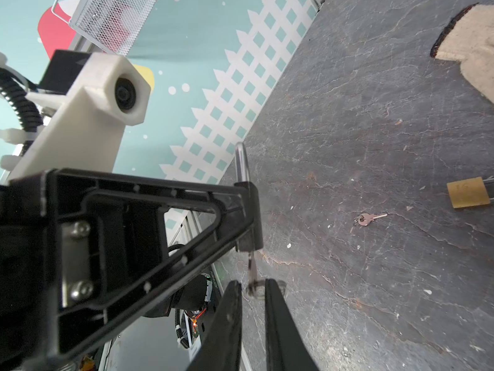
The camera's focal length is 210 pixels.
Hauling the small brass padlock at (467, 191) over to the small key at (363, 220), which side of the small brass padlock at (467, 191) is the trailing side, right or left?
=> right
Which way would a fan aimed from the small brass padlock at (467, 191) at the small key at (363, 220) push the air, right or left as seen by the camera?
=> left
